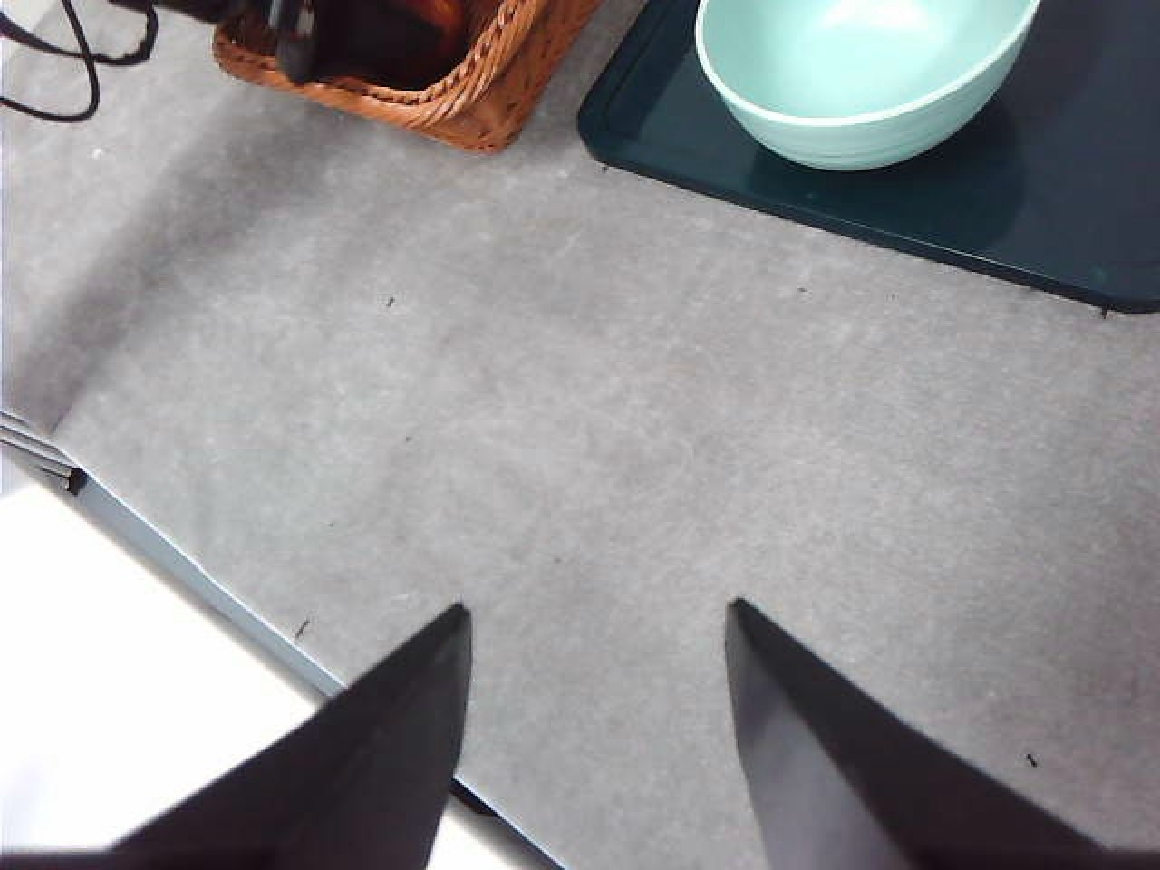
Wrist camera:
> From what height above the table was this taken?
11.3 in
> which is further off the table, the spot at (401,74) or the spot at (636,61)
the spot at (401,74)
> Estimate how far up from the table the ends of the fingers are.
6.7 in
